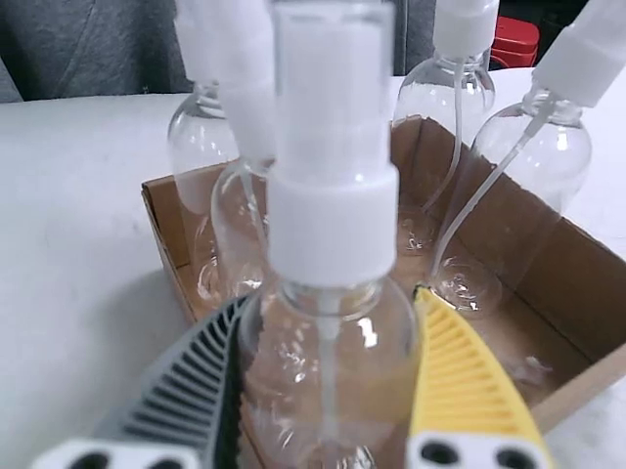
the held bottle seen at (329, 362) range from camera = 94 mm
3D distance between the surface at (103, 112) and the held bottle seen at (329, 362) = 388 mm
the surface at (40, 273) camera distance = 244 mm
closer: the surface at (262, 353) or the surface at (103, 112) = the surface at (262, 353)
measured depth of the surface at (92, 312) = 225 mm
